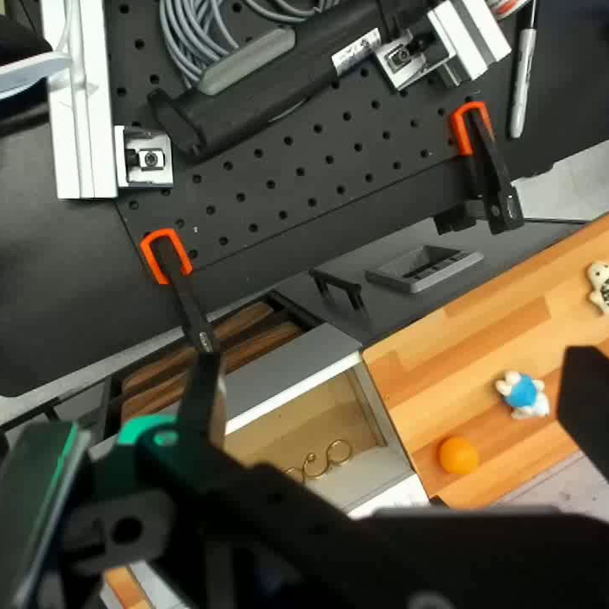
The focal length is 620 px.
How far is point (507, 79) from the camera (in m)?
0.512
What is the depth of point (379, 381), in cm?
71.7
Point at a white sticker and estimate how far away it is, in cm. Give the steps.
Pixel: (359, 49)
Edge pixels: (335, 66), (380, 34)
Size in the image = √((380 - 335)² + (66 - 34)²) = 55 px
Real size ≈ 4.1 cm
Distance from the camera = focal length · real size / size in the image = 620 · 4.1 / 55 = 46.2 cm
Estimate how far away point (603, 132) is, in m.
0.548
